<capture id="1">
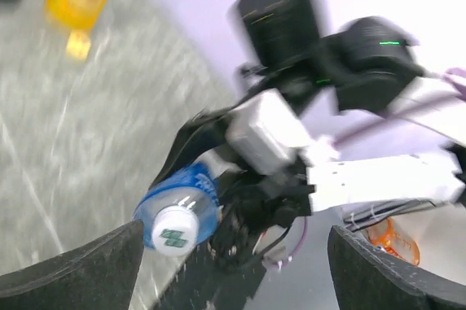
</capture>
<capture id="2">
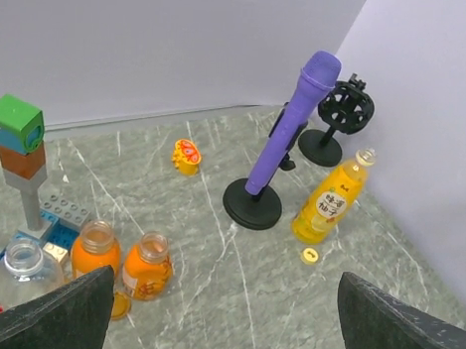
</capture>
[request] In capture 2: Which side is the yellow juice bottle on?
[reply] right
